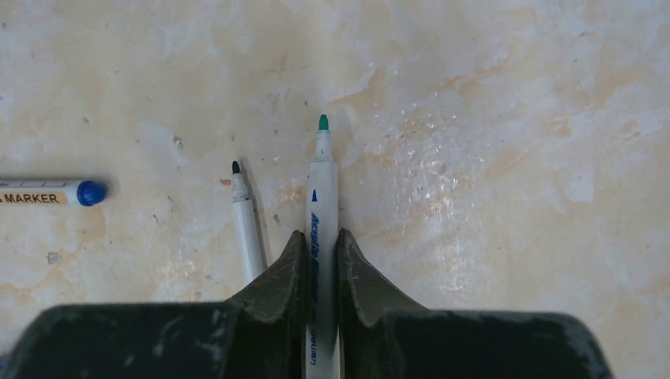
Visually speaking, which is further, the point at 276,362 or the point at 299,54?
the point at 299,54

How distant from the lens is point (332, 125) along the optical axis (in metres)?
0.149

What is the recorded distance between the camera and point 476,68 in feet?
0.470

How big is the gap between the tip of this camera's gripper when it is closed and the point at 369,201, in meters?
0.025

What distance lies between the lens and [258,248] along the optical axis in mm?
154

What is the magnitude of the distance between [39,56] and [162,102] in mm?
60

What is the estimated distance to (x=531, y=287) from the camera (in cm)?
15.2

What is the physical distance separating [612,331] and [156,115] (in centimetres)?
22.7

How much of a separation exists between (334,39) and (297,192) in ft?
0.222

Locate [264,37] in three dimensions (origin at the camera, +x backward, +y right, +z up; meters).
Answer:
(-0.146, -0.031, 0.067)

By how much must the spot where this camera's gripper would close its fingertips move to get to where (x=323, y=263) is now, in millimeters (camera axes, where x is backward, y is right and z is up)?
(19, 0, -7)

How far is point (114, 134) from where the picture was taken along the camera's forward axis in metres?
0.154

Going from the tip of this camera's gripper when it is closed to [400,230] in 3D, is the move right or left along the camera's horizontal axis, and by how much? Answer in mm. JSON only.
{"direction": "right", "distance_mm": 33}

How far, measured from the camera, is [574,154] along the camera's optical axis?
14.5cm

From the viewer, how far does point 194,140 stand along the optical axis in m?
0.152

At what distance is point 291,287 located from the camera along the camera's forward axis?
0.085 meters

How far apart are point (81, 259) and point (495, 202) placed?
0.193 metres

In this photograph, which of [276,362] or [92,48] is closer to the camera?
[276,362]

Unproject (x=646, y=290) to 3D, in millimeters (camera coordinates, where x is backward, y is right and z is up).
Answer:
(-149, 138, -44)

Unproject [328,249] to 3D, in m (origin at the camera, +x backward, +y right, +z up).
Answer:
(-0.132, -0.003, -0.022)

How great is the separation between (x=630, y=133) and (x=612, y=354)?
9.9 centimetres

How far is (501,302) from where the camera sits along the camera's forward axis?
0.502ft

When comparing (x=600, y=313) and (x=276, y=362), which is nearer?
(x=276, y=362)

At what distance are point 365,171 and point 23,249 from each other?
167 mm

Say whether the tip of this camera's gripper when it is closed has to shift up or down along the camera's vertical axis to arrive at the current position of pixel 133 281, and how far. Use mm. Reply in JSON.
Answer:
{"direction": "down", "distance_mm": 22}
